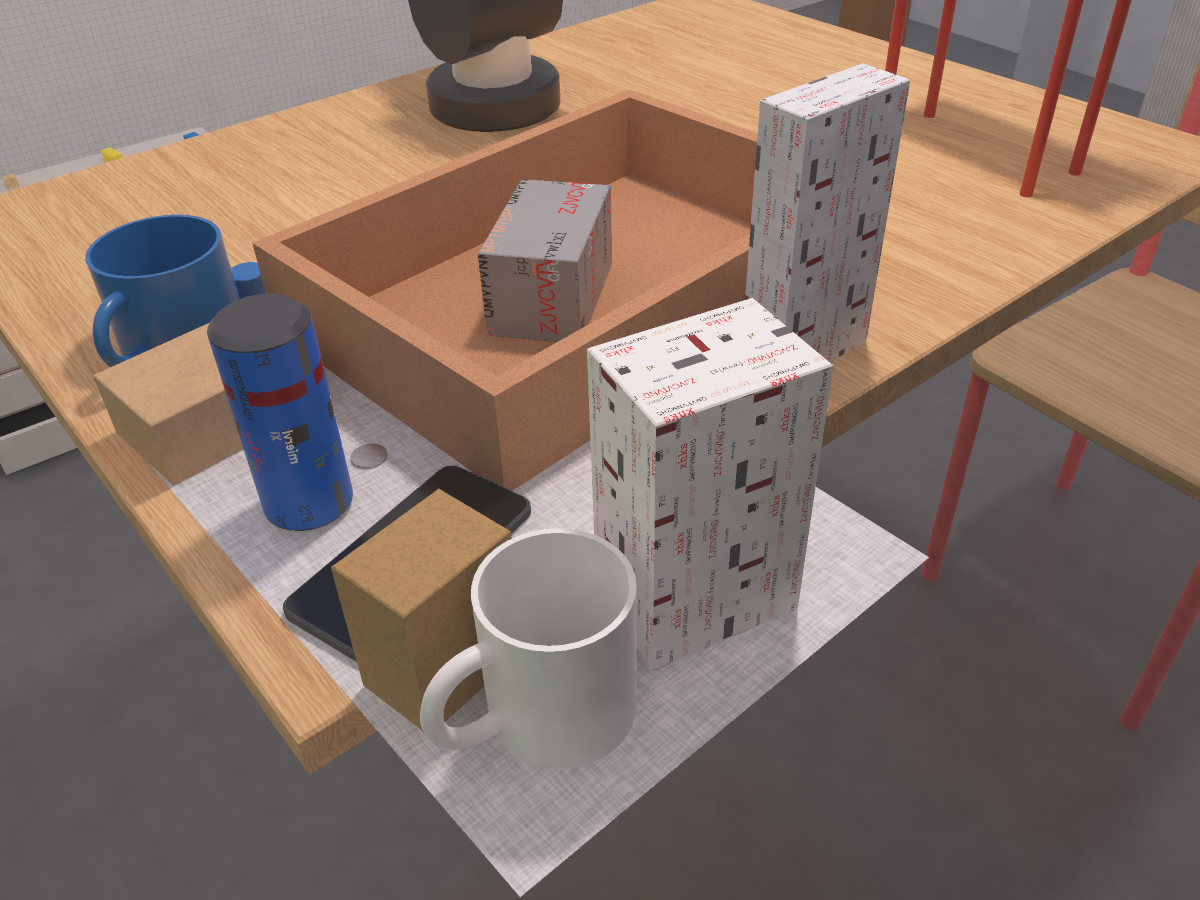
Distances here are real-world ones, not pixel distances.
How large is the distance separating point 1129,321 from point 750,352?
1.325 metres

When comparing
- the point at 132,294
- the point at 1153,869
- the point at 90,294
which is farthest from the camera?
the point at 1153,869

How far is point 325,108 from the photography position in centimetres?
110.5

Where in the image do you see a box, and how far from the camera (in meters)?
(824,203), 0.630 meters

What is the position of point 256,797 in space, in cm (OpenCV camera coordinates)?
(-49.5, 50.0, 149.5)

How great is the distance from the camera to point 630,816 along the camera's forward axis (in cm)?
145.7

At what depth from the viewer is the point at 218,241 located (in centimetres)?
72.2

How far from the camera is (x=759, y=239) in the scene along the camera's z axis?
2.148 feet

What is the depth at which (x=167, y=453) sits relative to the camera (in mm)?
628

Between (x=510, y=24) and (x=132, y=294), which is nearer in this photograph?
(x=132, y=294)

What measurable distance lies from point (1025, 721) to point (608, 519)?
1.282m

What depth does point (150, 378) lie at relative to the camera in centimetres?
64.8

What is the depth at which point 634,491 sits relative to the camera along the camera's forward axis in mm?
468

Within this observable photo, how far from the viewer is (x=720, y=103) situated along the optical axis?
3.575ft

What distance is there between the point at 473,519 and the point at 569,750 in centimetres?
11.5

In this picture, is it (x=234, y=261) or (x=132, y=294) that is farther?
(x=234, y=261)

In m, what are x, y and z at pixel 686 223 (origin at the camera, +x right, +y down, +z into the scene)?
(0.074, -0.192, 0.882)

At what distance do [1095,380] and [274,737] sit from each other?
4.278ft
